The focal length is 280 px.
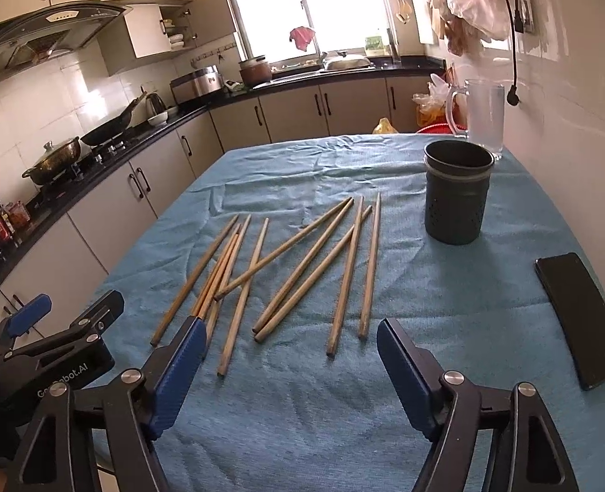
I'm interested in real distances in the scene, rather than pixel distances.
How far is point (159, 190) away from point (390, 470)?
138.5 centimetres

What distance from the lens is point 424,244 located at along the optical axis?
30.0 cm

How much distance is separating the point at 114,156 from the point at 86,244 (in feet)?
1.461

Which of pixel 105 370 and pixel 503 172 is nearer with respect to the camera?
pixel 105 370

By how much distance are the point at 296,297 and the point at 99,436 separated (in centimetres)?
26.0

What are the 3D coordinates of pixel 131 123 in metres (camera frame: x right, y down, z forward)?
(-1.145, -0.833, 1.480)

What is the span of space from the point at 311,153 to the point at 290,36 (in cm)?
146.7

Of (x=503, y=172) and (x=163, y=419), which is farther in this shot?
(x=503, y=172)

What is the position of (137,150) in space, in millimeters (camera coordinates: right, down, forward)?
(-755, -443, 1054)

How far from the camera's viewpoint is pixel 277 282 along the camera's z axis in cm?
30.1

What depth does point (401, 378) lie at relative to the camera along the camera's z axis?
90mm

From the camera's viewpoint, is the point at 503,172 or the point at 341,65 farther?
the point at 341,65

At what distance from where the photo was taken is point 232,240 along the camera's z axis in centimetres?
37.2

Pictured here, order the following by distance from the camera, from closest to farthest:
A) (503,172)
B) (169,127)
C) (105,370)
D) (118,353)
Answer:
1. (105,370)
2. (118,353)
3. (503,172)
4. (169,127)

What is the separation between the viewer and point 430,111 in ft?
3.529

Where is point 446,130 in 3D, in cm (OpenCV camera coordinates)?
(52.3, -41.6, 84.1)

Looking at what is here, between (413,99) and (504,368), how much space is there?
1.305m

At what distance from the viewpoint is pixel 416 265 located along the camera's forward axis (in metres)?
0.278

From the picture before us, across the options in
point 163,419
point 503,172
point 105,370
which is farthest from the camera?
point 503,172

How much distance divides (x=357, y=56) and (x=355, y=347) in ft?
5.726

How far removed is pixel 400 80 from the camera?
1.210 metres

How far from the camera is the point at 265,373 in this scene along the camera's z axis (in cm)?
21.6

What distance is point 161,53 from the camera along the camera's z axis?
138.3 cm
